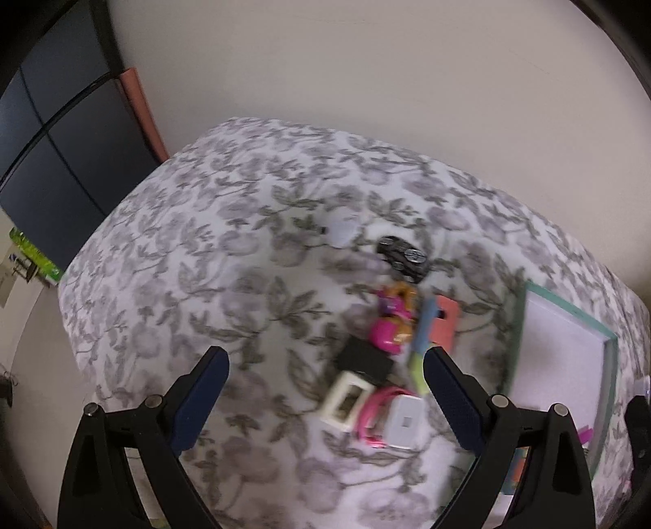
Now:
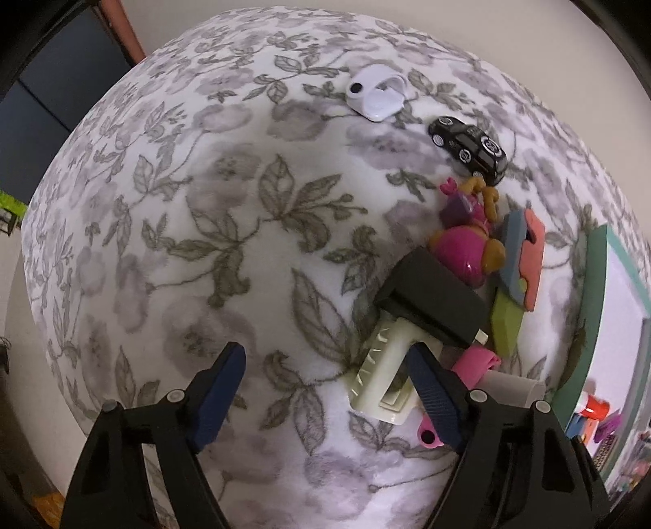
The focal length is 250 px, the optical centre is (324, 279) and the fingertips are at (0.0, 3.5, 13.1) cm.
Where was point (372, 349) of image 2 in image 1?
[332, 390]
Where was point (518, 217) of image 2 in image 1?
[431, 302]
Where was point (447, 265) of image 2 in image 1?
[372, 343]
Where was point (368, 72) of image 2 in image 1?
[334, 215]
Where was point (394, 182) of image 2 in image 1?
[349, 292]
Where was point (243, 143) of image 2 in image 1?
[255, 267]
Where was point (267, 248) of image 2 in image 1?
[273, 336]
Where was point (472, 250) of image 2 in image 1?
[387, 332]
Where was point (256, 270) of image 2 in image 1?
[267, 349]
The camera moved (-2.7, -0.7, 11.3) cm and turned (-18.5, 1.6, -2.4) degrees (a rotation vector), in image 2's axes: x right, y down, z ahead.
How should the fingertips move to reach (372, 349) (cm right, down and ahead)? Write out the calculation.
Match in image 1: (332, 390)
Lens distortion: small
With the camera's turn undone = (332, 390) rotated by (18.5, -1.6, 2.4) degrees = (322, 303)
Disparity in x = 322 - 372 = -50 px
Pixels from centre = 322 - 324 = -2 px
Depth = (focal length · move right - pixels from centre · move ahead) / disparity = (250 · (-2.7) - (-2) · 11.3) / (-50) = (-675 - (-22.6)) / (-50) = -652.4 / (-50) = 13.0 cm
Right of the camera = (x - centre x) · depth / focal length = (372 - 324) · 13.0 / 250 = 2.5 cm
Down from the camera = (y - centre y) · depth / focal length = (349 - 279) · 13.0 / 250 = 3.6 cm
From the fingertips = (right, down, depth) - fingertips = (2.5, 3.6, 13.0) - (0.0, 3.5, 13.1) = (2.5, 0.1, -0.1) cm
Between the fingers? maybe
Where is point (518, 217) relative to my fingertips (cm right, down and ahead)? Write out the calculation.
Match in image 1: (431, 302)
Lens distortion: too large to triangulate
Depth ≈ 12.9 cm
Right of the camera ≈ 13.3 cm
Down from the camera ≈ -4.3 cm
From the fingertips = (right, down, depth) - fingertips = (13.3, -4.3, 12.9) - (0.0, 3.5, 13.1) = (13.3, -7.8, -0.2) cm
Between the fingers? no
